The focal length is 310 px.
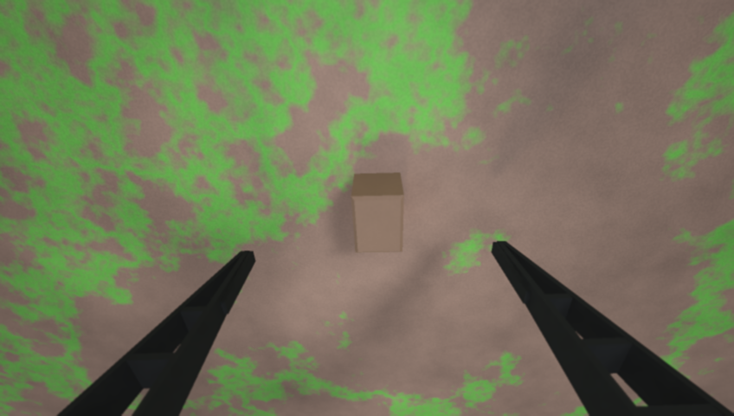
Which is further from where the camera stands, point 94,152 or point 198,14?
point 94,152

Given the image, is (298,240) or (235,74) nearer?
(235,74)

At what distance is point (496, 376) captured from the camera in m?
0.199

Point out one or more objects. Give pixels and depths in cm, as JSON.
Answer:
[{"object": "block", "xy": [377, 212], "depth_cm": 11.1}]

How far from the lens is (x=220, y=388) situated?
0.214 metres

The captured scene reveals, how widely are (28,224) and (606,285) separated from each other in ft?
0.926

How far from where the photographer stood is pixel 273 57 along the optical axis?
105 mm

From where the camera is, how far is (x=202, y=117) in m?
0.116

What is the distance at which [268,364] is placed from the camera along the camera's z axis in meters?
0.198

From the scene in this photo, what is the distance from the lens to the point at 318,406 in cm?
22.4

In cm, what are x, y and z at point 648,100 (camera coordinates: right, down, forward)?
(10.0, -3.8, 10.9)

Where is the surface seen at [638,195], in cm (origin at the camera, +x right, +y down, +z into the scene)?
(11.4, -0.5, 12.9)

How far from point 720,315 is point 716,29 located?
0.154m

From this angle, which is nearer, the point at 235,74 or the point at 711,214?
the point at 235,74

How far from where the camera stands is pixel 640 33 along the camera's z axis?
0.098 m

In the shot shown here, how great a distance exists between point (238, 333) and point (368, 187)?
0.131 m

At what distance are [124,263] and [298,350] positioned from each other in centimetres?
10.6

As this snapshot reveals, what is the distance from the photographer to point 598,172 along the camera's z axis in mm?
124
